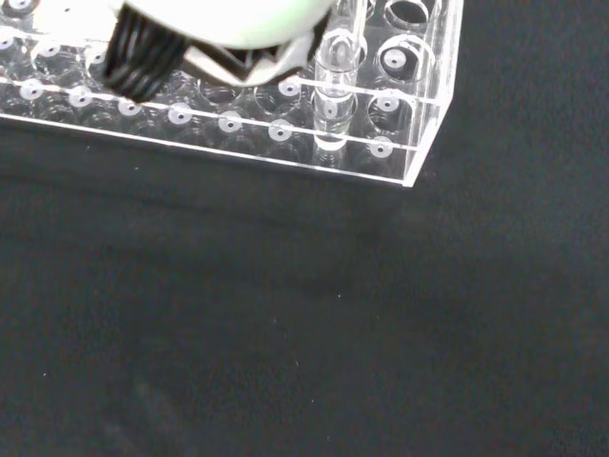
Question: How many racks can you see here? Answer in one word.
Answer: One

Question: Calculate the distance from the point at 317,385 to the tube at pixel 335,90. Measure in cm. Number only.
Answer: 12.0

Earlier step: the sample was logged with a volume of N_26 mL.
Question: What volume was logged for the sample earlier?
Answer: The sample was logged at N_26 mL.

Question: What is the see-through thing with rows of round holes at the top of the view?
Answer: It is a clear plastic test tube rack.

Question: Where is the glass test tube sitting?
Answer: It is standing in a slot of the clear rack.

